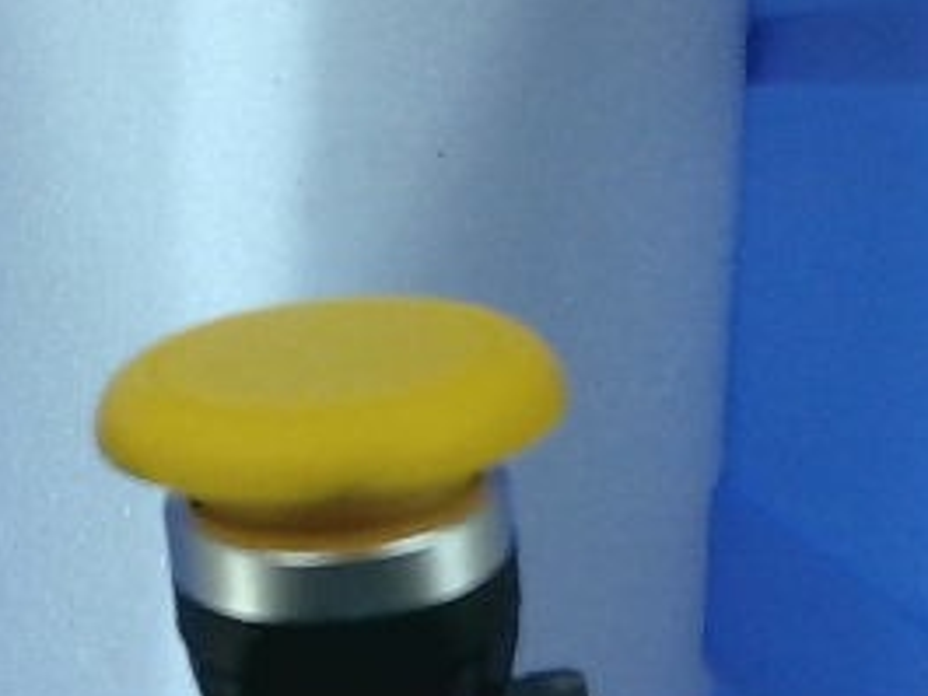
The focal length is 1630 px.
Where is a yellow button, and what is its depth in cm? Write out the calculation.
Position in the image: (316, 407)
Opposite edges: (98, 427), (563, 391)
Span in pixels = √((563 - 98)² + (427 - 391)²) = 466 px
Actual span ≈ 4.2 cm
Depth = focal length · actual span / span in pixels = 1630 · 4.2 / 466 = 14.7 cm
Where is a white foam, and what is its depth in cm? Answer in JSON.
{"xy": [183, 5], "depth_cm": 28.5}
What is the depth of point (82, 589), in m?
0.29
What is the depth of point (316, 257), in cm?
28.9
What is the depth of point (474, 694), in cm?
14.4
